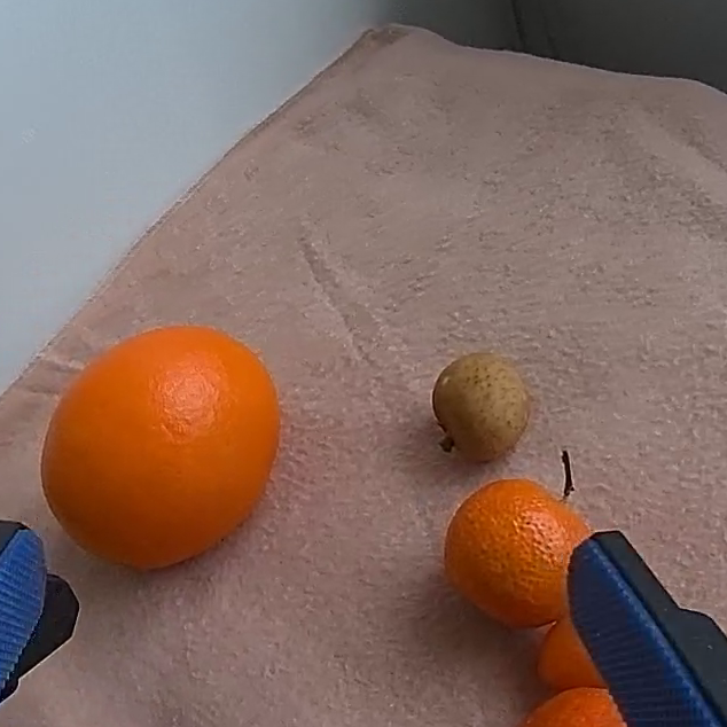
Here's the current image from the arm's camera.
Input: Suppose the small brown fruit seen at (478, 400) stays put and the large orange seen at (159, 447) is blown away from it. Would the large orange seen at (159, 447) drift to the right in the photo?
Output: No
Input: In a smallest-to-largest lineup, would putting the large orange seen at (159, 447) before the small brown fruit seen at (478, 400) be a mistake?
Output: Yes
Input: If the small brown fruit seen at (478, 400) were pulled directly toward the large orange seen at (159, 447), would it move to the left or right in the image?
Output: Left
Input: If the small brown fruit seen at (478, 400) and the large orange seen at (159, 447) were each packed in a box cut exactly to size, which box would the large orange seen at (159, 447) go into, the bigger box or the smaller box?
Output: The bigger box
